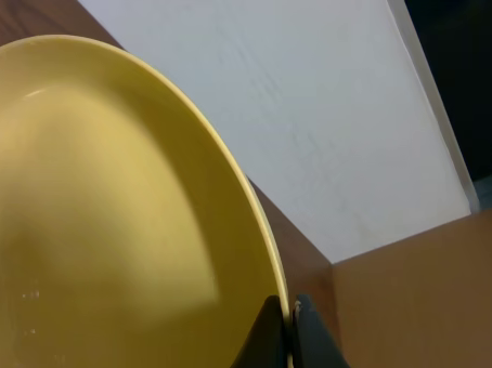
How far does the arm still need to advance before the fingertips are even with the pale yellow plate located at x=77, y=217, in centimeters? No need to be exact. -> Approximately 4 centimeters
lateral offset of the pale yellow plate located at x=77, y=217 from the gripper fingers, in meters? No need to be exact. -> Left 0.08 meters
